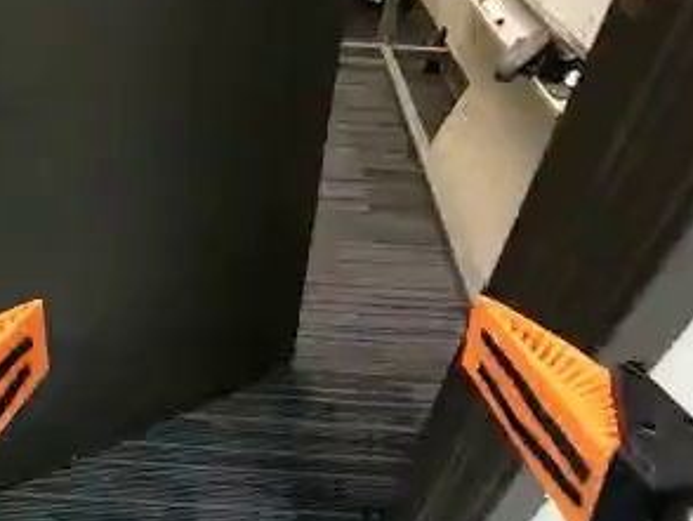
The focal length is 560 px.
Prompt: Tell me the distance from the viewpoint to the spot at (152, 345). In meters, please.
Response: ~0.985 m.

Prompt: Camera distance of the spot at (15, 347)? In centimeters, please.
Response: ~15.8 cm.

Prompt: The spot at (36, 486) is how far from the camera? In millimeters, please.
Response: ~999 mm.

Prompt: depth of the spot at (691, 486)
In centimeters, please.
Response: ~13.0 cm.

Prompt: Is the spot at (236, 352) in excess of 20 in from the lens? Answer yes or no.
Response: Yes.

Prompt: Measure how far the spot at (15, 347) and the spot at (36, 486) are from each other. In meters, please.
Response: ~1.035 m.

